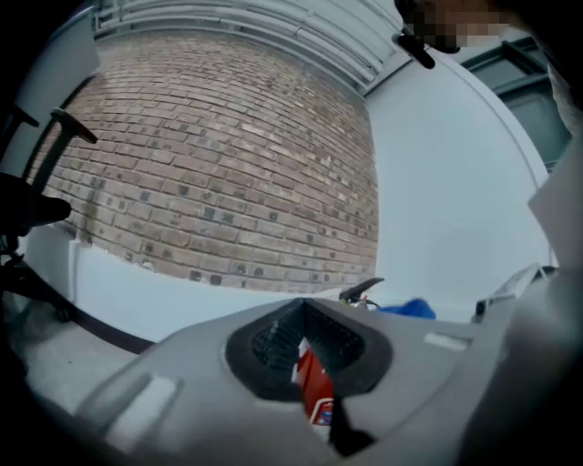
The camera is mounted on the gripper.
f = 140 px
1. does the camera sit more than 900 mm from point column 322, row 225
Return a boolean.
false
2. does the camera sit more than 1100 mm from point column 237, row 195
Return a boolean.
false
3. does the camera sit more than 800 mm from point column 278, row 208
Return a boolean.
false
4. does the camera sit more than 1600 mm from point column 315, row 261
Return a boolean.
false
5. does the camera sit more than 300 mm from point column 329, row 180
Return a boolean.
true
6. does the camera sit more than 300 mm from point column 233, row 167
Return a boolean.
true
